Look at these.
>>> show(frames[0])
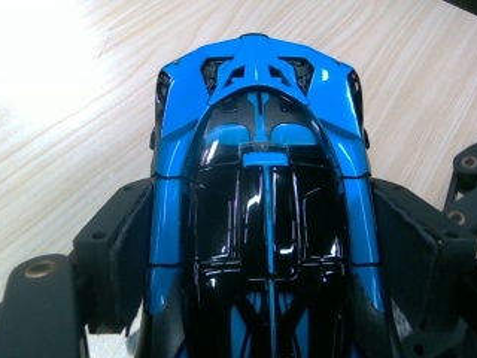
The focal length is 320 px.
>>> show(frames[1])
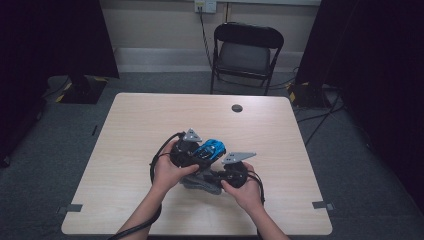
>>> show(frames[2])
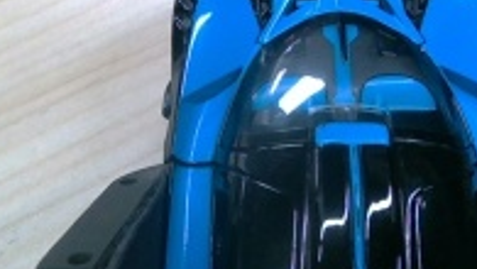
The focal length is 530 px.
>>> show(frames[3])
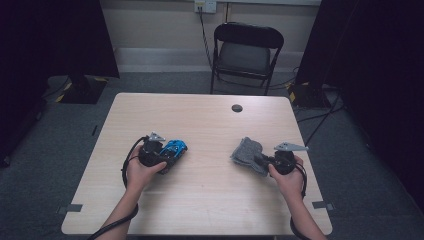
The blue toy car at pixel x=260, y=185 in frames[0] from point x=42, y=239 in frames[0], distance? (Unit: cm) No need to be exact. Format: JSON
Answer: {"value_cm": 16}
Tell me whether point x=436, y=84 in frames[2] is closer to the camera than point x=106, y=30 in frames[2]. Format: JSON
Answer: {"value": true}
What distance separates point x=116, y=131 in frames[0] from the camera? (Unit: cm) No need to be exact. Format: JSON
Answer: {"value_cm": 23}
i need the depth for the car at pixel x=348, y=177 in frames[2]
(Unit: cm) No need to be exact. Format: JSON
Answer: {"value_cm": 8}
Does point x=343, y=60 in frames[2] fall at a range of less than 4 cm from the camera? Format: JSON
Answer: {"value": false}
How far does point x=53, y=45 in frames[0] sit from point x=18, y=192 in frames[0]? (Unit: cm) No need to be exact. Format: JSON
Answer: {"value_cm": 14}
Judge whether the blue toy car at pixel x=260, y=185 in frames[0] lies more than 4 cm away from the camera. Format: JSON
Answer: {"value": true}
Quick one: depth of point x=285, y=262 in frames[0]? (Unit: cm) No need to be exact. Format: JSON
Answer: {"value_cm": 8}
